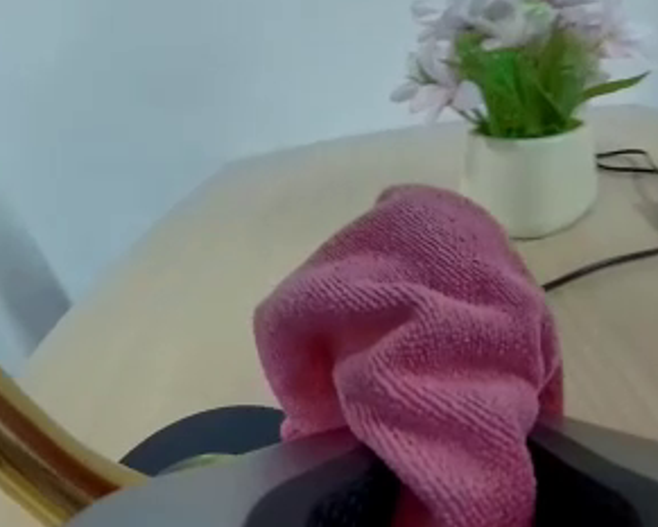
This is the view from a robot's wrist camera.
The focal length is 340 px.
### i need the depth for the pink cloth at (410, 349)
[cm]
7.5cm.

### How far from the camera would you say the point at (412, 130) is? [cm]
65.5cm.

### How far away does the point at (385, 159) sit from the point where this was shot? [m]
0.513m.

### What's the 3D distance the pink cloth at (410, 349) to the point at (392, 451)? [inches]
0.9in.

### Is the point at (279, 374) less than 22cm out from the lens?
Yes.

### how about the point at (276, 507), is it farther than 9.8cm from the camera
No.

